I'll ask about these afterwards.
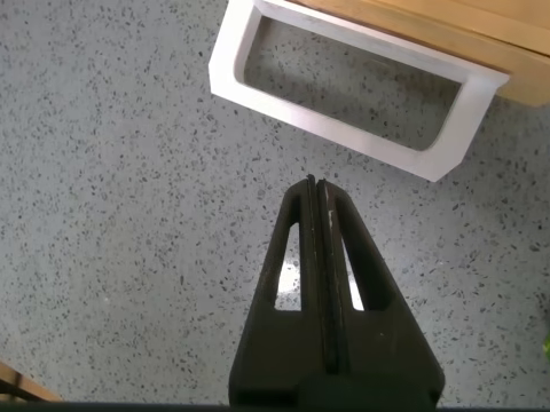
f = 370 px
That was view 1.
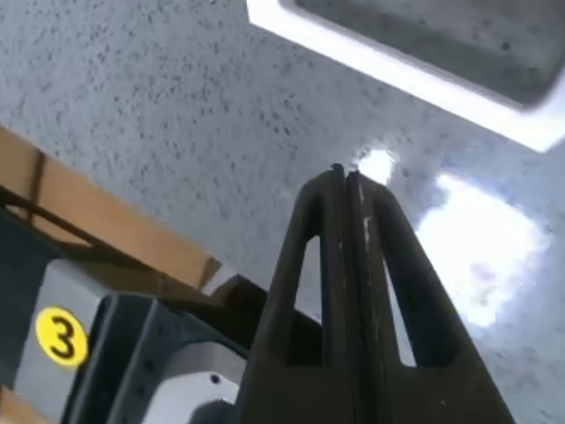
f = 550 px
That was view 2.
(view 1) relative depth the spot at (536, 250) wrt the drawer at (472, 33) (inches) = 2.7
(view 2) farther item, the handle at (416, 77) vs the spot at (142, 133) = spot at (142, 133)
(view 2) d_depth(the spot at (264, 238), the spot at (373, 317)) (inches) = 8.8
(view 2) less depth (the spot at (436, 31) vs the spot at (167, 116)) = spot at (436, 31)
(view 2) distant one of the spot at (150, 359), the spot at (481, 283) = spot at (150, 359)
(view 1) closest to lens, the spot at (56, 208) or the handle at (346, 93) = handle at (346, 93)
